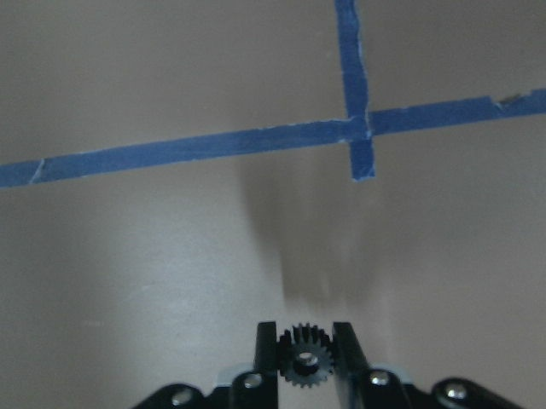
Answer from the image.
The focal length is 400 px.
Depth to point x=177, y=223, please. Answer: About 0.175 meters.
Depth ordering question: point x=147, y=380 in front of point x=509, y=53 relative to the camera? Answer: No.
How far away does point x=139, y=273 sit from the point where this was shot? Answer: About 0.179 meters.
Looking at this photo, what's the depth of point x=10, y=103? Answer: About 0.167 meters.
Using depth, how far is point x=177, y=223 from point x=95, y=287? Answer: About 0.049 meters.
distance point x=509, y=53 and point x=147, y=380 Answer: About 0.215 meters.
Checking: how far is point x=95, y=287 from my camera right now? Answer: About 0.181 meters.
